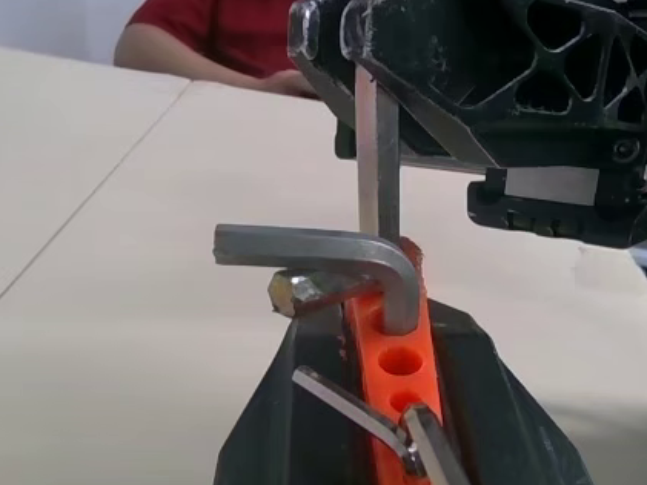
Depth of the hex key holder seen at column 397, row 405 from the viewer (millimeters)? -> It's roughly 68 millimeters from the lens.
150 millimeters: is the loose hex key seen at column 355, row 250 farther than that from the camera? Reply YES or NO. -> NO
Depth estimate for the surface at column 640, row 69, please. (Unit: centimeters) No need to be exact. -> 9 centimeters, roughly.
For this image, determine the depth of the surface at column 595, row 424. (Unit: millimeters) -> I'd say 280 millimeters.
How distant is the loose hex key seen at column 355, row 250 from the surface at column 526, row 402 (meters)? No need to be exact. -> About 0.03 meters apart.
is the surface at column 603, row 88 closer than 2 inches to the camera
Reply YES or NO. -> NO
